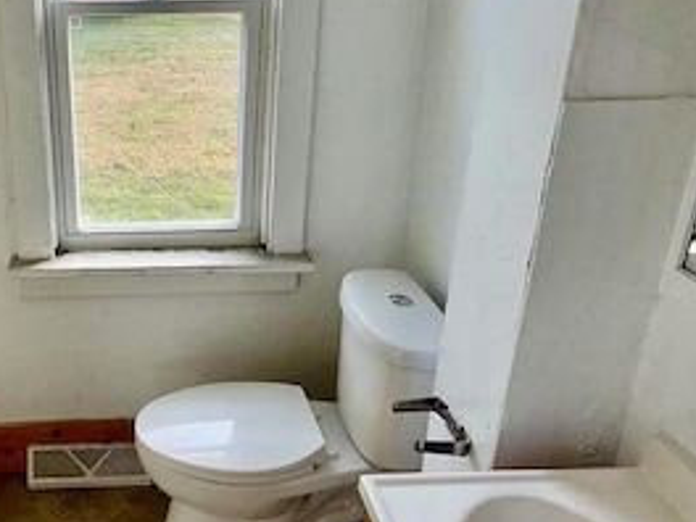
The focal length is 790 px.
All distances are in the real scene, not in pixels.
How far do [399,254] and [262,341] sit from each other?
1.41 ft

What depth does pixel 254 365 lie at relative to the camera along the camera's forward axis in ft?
7.19

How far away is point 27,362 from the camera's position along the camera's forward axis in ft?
6.65

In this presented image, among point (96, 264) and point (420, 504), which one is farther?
point (96, 264)

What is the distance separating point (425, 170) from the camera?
204 centimetres

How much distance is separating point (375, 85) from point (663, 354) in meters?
1.11

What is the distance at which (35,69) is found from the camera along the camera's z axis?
5.76ft

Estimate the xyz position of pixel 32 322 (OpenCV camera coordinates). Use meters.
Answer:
(-0.84, 0.16, 1.99)

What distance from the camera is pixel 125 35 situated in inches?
74.7

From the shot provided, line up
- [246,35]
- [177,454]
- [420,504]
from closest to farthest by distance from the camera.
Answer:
[420,504] < [177,454] < [246,35]

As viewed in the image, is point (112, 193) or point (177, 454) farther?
point (112, 193)

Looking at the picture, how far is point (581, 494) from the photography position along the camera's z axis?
1078 millimetres

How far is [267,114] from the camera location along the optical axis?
1993 mm

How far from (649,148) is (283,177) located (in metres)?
1.10

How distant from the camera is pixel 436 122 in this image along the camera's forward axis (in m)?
1.98

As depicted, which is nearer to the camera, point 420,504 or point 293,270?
point 420,504

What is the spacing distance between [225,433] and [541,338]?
0.88 metres

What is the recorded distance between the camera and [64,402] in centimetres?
209

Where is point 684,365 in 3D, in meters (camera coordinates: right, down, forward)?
(0.39, 0.13, 1.08)

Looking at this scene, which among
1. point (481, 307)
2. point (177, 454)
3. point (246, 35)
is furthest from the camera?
point (246, 35)

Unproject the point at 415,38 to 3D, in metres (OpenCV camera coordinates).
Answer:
(0.14, -0.52, 2.00)

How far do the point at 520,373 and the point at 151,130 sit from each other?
123 cm

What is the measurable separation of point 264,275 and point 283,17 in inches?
24.9
